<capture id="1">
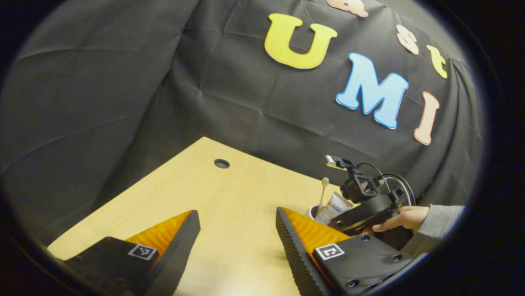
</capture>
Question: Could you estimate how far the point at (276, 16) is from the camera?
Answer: 64.2 centimetres

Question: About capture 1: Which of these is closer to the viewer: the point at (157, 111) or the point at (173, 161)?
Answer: the point at (173, 161)

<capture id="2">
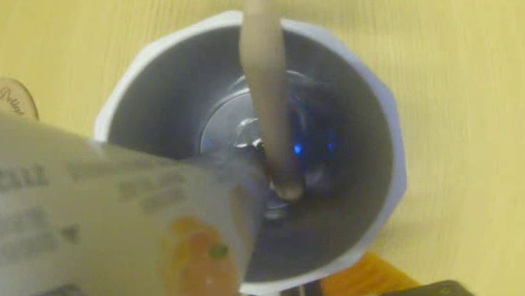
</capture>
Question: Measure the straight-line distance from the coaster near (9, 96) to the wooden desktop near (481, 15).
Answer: 33.1 centimetres

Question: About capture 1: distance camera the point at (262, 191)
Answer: 56.2 centimetres

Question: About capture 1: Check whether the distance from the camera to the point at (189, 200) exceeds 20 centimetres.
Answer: yes

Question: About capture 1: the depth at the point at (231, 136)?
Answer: 89.6 centimetres

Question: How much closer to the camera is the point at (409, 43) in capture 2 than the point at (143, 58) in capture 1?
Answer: 39.8 centimetres

